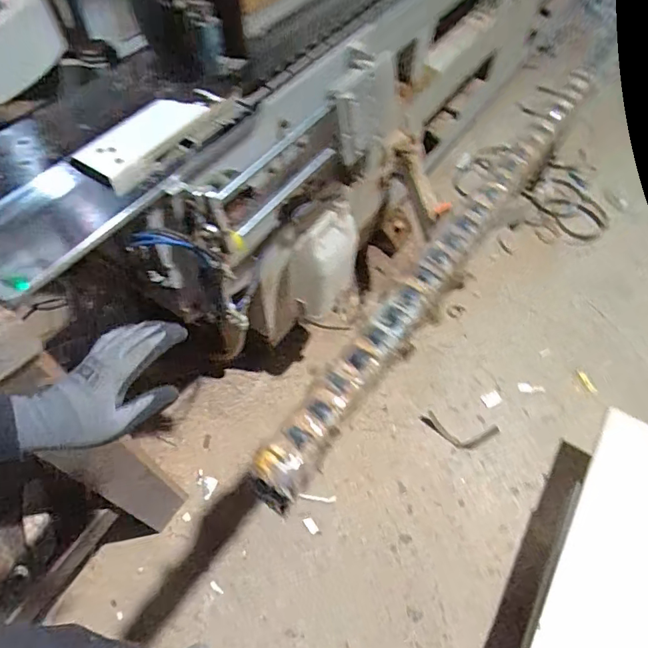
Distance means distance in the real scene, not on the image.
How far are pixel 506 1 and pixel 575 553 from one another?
64.88 inches

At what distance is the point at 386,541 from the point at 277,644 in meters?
0.380

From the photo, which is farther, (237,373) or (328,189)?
(237,373)

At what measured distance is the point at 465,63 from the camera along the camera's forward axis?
5.392 feet

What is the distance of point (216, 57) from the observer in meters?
0.738

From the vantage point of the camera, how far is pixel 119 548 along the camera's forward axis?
1311mm

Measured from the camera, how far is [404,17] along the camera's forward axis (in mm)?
1047

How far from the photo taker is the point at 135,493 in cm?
108.0

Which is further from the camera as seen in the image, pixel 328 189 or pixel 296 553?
pixel 296 553

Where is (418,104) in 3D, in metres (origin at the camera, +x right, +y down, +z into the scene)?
(0.302, -0.704, 1.535)

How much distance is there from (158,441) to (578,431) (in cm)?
131.1

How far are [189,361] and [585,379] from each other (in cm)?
130.0

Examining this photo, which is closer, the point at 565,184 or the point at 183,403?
the point at 183,403

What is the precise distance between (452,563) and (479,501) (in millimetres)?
196

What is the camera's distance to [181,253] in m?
0.801

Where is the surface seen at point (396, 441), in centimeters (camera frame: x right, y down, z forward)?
(22.5, 36.6, 149.1)

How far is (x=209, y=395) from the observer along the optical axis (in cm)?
154.6

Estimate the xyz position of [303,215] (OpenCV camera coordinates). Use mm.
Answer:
(-49, -254, 1114)

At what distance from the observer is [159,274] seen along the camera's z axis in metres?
0.856

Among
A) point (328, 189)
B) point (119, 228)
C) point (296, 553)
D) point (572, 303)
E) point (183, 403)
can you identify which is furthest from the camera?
point (572, 303)

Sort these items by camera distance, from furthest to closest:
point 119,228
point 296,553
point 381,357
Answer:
point 296,553 > point 119,228 > point 381,357

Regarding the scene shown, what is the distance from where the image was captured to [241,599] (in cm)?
127.5

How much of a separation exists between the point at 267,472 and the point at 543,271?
1587mm
